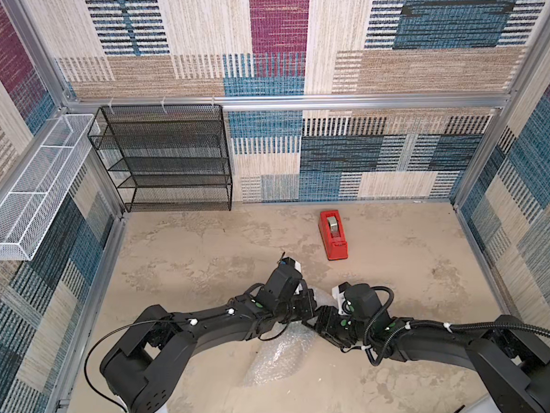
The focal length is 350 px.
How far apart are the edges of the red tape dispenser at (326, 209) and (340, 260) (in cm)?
16.5
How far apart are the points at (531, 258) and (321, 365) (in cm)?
61.2
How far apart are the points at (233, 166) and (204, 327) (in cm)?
70.8
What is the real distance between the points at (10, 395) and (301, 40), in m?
1.030
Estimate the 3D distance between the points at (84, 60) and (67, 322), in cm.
67.9
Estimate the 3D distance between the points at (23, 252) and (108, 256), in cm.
52.3
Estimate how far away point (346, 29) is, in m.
0.830
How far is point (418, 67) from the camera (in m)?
0.906
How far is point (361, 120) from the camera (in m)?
1.032
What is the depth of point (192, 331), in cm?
51.6
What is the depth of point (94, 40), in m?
0.837
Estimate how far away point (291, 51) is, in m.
0.868
